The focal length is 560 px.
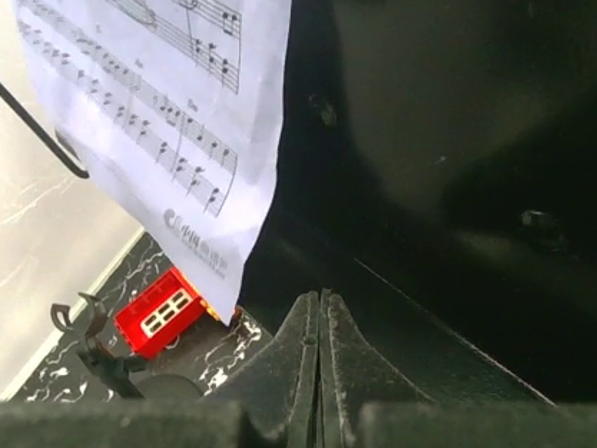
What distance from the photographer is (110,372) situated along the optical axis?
517 mm

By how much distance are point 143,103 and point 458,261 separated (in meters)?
0.122

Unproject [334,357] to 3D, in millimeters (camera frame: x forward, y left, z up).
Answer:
(98, -6, -23)

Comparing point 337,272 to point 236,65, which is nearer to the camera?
point 236,65

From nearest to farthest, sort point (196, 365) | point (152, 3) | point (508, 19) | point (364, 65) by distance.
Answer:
point (508, 19) < point (364, 65) < point (152, 3) < point (196, 365)

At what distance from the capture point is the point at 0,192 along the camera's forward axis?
681mm

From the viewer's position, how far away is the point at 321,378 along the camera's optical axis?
9.0 cm

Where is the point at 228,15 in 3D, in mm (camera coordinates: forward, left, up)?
(143, 18, 53)

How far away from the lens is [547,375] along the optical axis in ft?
0.444

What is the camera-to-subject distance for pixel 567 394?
133 millimetres

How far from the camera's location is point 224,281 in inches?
6.94

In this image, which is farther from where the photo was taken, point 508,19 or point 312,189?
point 312,189

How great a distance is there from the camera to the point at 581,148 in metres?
0.100

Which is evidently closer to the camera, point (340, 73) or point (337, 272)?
point (340, 73)

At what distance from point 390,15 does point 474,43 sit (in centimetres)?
2.0

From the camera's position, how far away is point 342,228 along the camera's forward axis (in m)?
0.169

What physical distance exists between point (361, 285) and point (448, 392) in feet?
0.135

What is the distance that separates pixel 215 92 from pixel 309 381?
0.333 feet

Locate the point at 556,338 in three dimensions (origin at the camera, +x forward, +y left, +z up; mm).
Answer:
(128, -61, -27)

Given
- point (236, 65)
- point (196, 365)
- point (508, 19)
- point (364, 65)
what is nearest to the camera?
point (508, 19)

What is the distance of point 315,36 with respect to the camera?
135 millimetres

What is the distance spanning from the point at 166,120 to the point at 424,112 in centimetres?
9.8

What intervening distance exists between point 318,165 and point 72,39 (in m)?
0.130
